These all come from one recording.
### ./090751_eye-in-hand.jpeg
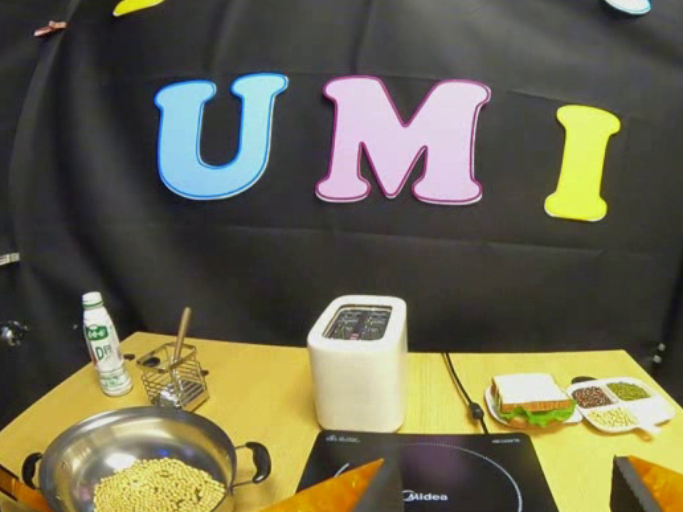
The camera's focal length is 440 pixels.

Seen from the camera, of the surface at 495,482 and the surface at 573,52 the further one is the surface at 573,52.
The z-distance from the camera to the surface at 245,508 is 42.6 cm.
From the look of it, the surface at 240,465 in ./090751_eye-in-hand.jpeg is 52.0 cm from the camera.
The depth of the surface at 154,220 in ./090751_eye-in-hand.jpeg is 99.9 cm.
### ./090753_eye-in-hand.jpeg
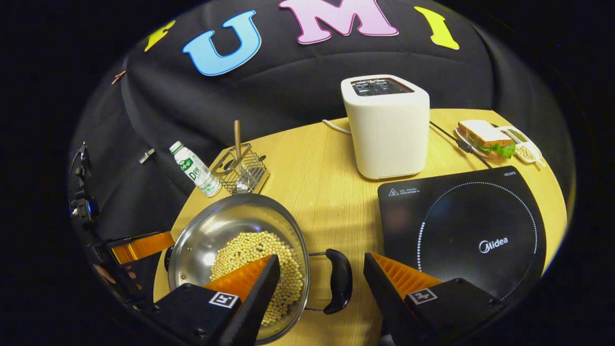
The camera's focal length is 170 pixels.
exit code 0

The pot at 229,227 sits 28.4 cm from the camera.
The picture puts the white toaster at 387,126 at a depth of 20.9 cm.
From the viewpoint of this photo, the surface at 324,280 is 18.7 cm away.
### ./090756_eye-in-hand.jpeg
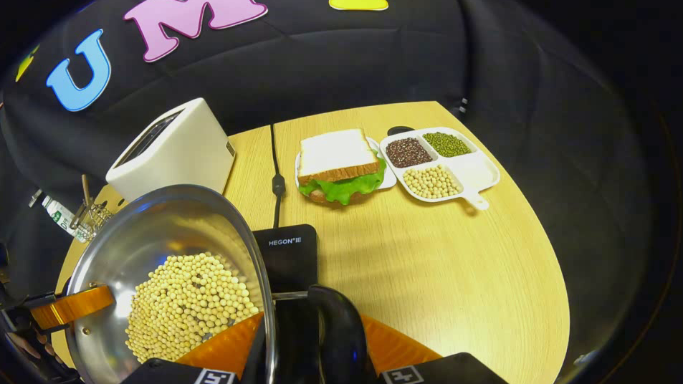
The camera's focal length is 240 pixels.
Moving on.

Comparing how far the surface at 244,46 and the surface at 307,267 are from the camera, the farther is the surface at 244,46.
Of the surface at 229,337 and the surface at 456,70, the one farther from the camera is the surface at 456,70.
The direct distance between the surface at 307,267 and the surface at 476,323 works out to 18.2 cm.
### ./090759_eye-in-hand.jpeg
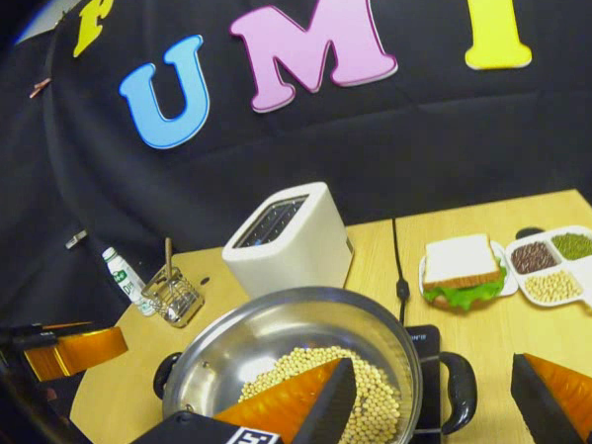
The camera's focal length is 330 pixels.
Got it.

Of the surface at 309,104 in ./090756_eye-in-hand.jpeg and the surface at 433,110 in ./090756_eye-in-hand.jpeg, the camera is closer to the surface at 433,110 in ./090756_eye-in-hand.jpeg.
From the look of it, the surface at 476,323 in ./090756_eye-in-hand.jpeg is 16.2 cm from the camera.
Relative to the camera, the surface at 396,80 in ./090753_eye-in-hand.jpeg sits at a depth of 25.6 cm.
